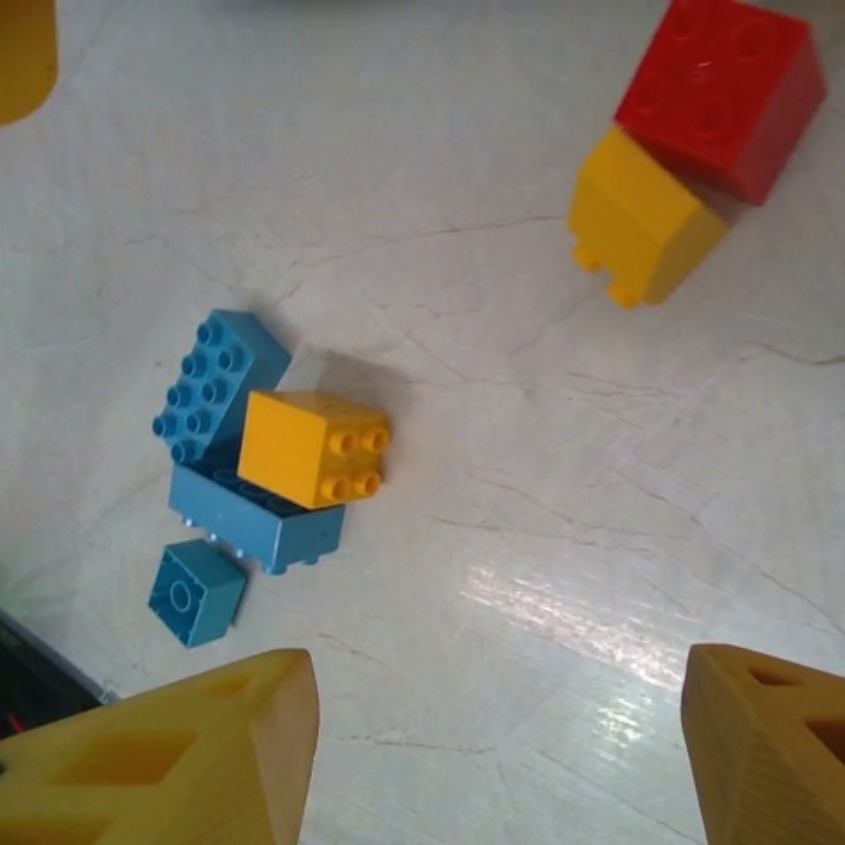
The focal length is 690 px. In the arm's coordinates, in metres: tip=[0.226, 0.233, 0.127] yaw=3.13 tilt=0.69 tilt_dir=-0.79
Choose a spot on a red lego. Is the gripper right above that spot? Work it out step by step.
Red lego: at (727, 88)
Spot straight below the gripper: (708, 548)
Error right in the image: about 0.016 m
Error up in the image: about 0.107 m
Image right, in the arm's axes = (cos(yaw), sin(yaw)) = (cos(3.13), sin(3.13)) = (-1.000, 0.012)
Image up, in the arm's axes = (-sin(yaw), cos(yaw)) = (-0.012, -1.000)
Move = error right * image right + error up * image up = 0.016 * (-1.000, 0.012) + 0.107 * (-0.012, -1.000) = (-0.017, -0.107) m
Target = tip + move = (0.226, 0.233) + (-0.017, -0.107) = (0.209, 0.126) m
Distance to move = sqrt((-0.017)^2 + (-0.107)^2) = 0.108 m
Lined up (within 0.02 m)? 0.108 >= 0.02, so no
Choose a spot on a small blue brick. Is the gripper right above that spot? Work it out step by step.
Small blue brick: at (199, 585)
Spot straight below the gripper: (708, 548)
Error right in the image: about -0.204 m
Error up in the image: about -0.030 m
Image right, in the arm's axes = (cos(yaw), sin(yaw)) = (cos(3.13), sin(3.13)) = (-1.000, 0.012)
Image up, in the arm's axes = (-sin(yaw), cos(yaw)) = (-0.012, -1.000)
Move = error right * image right + error up * image up = -0.204 * (-1.000, 0.012) + (-0.030) * (-0.012, -1.000) = (0.204, 0.028) m
Target = tip + move = (0.226, 0.233) + (0.204, 0.028) = (0.430, 0.261) m
Distance to move = sqrt(0.204^2 + 0.028^2) = 0.206 m
Lined up (within 0.02 m)? 0.206 >= 0.02, so no
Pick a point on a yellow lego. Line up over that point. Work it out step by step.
Yellow lego: at (641, 227)
Spot straight below the gripper: (708, 548)
Error right in the image: about -0.007 m
Error up in the image: about 0.082 m
Image right, in the arm's axes = (cos(yaw), sin(yaw)) = (cos(3.13), sin(3.13)) = (-1.000, 0.012)
Image up, in the arm's axes = (-sin(yaw), cos(yaw)) = (-0.012, -1.000)
Move = error right * image right + error up * image up = -0.007 * (-1.000, 0.012) + 0.082 * (-0.012, -1.000) = (0.006, -0.082) m
Target = tip + move = (0.226, 0.233) + (0.006, -0.082) = (0.232, 0.151) m
Distance to move = sqrt(0.006^2 + (-0.082)^2) = 0.082 m
Already lined up (within 0.02 m)? 0.082 >= 0.02, so no
